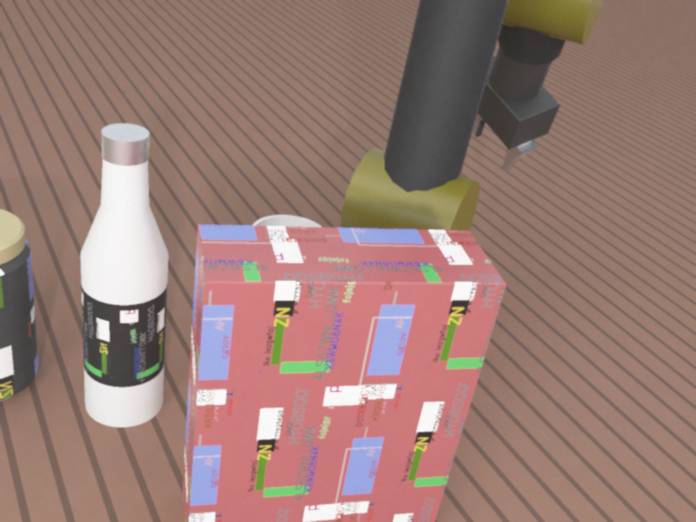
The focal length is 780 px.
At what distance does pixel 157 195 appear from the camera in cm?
92.9

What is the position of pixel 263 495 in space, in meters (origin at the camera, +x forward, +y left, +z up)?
(0.491, 0.053, -0.148)

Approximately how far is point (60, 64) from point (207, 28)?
0.381 meters

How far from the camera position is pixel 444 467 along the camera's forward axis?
515 mm

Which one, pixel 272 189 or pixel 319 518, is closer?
pixel 319 518

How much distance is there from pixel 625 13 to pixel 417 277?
7.245 ft

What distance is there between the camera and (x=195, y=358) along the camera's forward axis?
45.5 cm

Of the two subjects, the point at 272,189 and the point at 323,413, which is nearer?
the point at 323,413

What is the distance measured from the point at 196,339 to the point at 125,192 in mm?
126

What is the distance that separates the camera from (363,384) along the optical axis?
18.07 inches

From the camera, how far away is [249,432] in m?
0.460

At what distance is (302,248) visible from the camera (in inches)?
17.36

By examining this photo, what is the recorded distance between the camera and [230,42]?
150.0cm

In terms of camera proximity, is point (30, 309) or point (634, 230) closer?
point (30, 309)

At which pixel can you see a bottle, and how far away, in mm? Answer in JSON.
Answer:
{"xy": [123, 289], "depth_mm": 536}

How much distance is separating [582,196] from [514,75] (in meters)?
0.358

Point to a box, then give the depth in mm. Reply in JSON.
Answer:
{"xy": [331, 371], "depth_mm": 448}

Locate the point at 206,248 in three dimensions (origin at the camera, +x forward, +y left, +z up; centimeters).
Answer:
(42.6, 7.7, 0.7)

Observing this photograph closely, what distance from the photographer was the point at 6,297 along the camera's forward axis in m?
0.559
